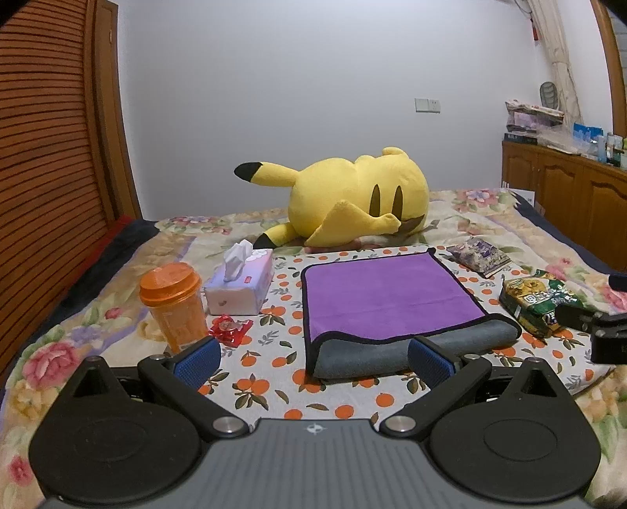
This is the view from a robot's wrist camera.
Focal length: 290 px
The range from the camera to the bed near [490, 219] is 84.9 centimetres.
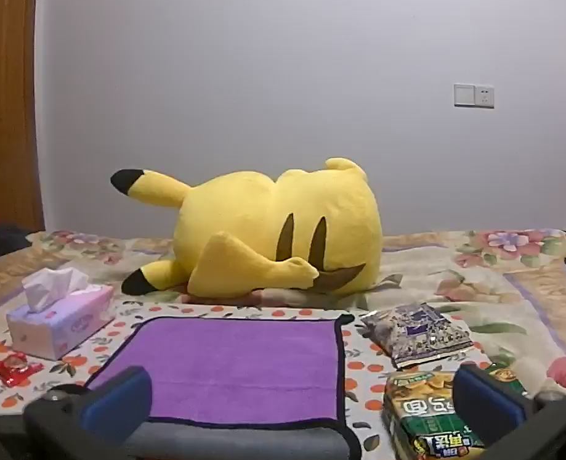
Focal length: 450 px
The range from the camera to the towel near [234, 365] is 52.3 centimetres.
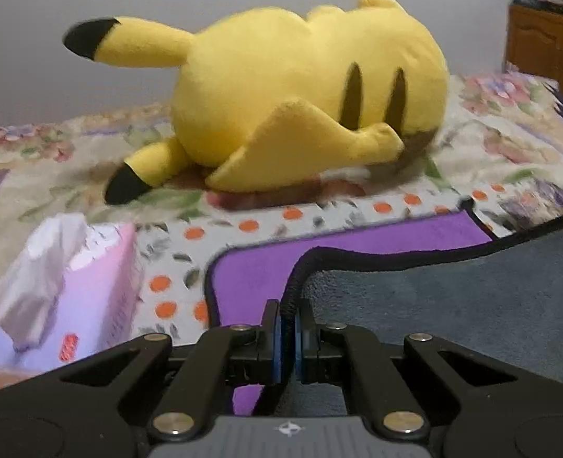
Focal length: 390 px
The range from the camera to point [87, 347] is 20.5 centimetres.
